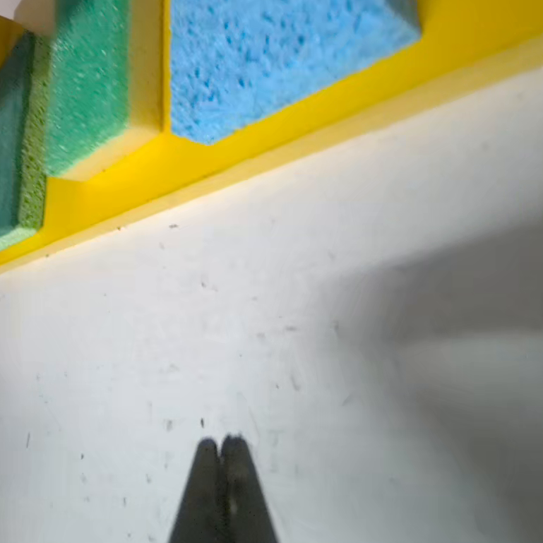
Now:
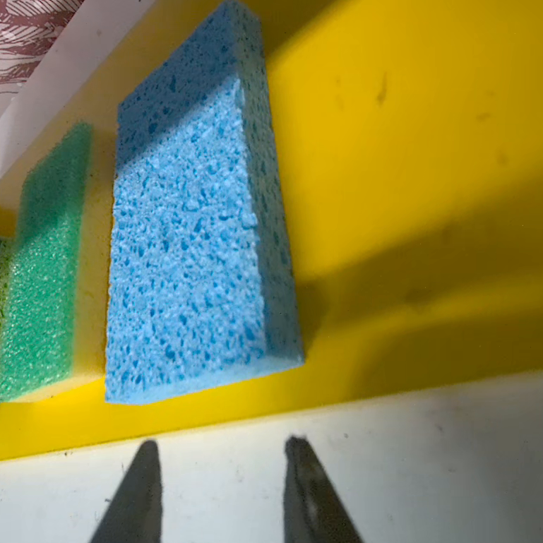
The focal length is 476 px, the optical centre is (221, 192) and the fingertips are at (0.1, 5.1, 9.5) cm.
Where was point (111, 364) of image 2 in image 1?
[176, 97]
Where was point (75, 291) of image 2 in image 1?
[128, 46]
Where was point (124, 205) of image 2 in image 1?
out of view
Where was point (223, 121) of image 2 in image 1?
out of view
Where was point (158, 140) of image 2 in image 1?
out of view
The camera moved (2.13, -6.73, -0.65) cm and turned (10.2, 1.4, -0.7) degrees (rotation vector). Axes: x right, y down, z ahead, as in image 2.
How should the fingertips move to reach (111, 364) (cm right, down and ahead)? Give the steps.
Same point in image 1: (176, 97)
Lens distortion: small, but non-square pixels can throw off triangulation
Depth by eye ~ 16.2 cm
Right of the camera ~ -3.7 cm
Down from the camera ~ 5.5 cm
From the fingertips = (right, down, depth) - fingertips = (-3.7, 5.5, 16.2) - (0.1, 5.1, 9.5) = (-3.8, 0.4, 6.7) cm
If I closed now, would that point be between the fingertips? no
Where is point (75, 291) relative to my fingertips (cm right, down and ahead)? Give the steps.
Same point in image 1: (128, 46)
Lens distortion: small, but non-square pixels can throw off triangulation
Depth by eye ~ 19.9 cm
Right of the camera ~ -6.1 cm
Down from the camera ~ 3.9 cm
From the fingertips = (right, down, depth) - fingertips = (-6.1, 3.9, 19.9) - (0.1, 5.1, 9.5) = (-6.2, -1.2, 10.4) cm
If I closed now, would that point be between the fingertips? no
